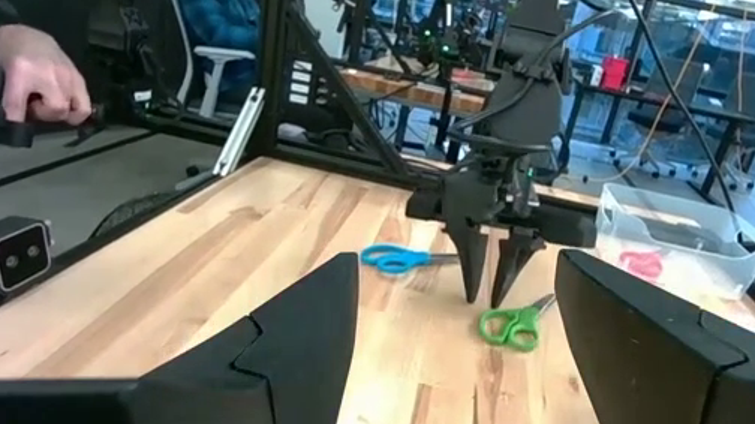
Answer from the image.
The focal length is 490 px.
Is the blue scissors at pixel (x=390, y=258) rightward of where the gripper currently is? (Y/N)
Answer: N.
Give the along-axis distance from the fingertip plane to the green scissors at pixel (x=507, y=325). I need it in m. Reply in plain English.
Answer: Something like 0.298 m.
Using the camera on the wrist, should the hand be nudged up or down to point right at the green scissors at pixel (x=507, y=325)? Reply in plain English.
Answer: Needs to go down.
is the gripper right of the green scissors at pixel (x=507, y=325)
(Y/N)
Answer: N.
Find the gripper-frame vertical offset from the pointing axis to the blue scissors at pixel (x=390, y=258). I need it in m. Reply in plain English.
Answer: Shift 0.201 m down.
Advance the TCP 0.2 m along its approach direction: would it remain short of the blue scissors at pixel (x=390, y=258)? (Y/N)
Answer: Y.
